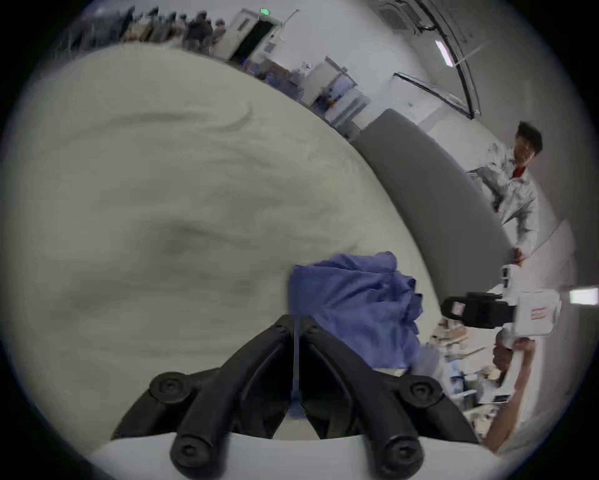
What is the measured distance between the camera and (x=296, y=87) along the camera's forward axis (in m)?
4.412

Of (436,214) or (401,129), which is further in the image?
(401,129)

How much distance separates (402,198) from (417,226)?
202mm

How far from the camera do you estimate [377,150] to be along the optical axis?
112.0 cm

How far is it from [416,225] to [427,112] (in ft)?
28.087

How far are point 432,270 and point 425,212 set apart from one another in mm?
315

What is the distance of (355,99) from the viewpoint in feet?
15.852

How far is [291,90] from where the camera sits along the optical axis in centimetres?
448.6

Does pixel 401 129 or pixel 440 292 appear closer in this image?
pixel 440 292

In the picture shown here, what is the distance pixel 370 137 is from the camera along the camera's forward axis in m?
1.190

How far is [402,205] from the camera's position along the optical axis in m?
0.921

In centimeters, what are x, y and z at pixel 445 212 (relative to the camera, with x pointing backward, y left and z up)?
(-71.7, -76.0, 14.6)

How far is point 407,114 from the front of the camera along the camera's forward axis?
5820 mm

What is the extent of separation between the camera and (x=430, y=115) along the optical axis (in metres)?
4.942

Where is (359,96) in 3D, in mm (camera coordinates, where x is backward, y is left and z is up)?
(-4711, -2119, 5129)

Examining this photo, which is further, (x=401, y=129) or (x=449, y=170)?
(x=401, y=129)

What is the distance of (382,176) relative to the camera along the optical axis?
1060mm

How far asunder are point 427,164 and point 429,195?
8.21 inches

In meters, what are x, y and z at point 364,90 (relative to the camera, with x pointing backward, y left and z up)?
(-5.166, -2.649, 6.125)

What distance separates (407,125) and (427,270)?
39.62 inches

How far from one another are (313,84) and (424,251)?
7212mm
